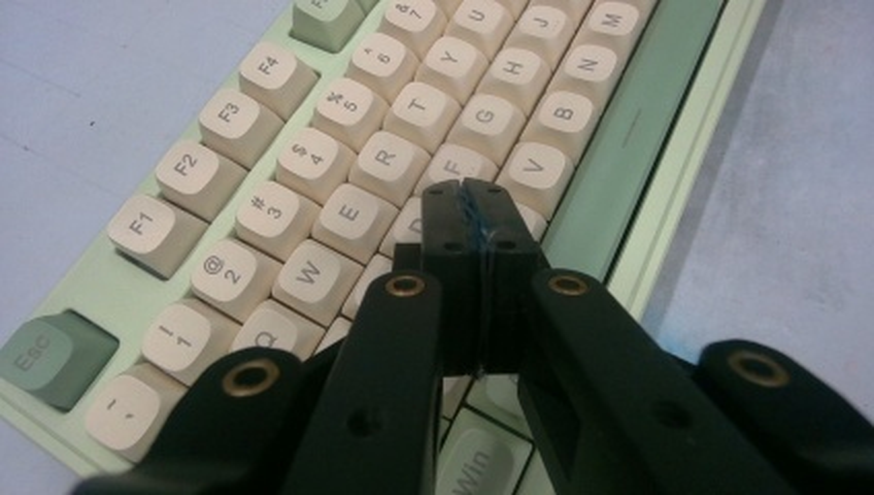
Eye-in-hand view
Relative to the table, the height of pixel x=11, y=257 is 0.0 centimetres.
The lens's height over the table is 13.2 centimetres.
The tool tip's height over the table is 3.5 centimetres.
